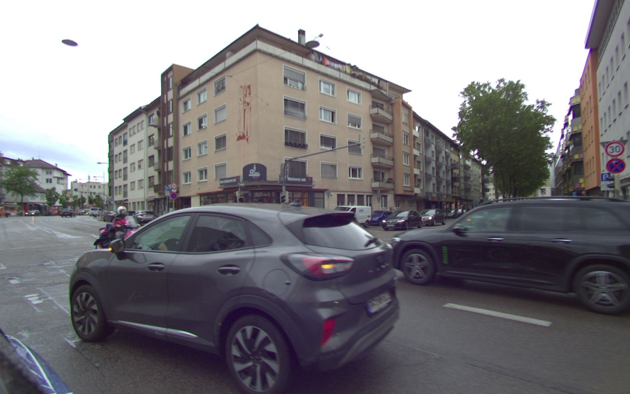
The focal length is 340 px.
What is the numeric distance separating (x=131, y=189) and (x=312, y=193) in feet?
121

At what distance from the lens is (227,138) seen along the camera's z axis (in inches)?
1294

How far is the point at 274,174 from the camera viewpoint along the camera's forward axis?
3048 centimetres

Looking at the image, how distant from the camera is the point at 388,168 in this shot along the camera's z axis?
4218 centimetres

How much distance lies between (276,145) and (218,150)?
713cm

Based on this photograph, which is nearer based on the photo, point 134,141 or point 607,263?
point 607,263

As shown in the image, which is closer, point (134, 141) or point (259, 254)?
point (259, 254)

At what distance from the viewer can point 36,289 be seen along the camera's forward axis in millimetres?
9342

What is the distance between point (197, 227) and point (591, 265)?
37.0 m

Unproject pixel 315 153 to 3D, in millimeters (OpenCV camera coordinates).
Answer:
(11, -4189, 34124)

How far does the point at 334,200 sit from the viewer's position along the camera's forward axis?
35.8 metres

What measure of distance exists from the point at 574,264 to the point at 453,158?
78.0 metres

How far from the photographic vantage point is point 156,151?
4708cm

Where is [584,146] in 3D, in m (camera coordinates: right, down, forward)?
(29.80, -5.45, 38.39)

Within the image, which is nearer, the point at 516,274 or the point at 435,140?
the point at 516,274

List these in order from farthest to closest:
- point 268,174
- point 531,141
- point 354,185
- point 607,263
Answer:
point 531,141
point 354,185
point 268,174
point 607,263

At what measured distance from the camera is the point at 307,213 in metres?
33.1

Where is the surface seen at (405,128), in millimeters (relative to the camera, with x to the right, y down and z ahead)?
(12476, -9092, 47194)

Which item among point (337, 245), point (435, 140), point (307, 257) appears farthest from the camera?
point (435, 140)

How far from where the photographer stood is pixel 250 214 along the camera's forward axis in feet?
100.0

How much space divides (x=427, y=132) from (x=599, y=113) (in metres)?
30.5

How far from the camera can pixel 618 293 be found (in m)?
4.86

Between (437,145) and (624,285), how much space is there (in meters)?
64.4
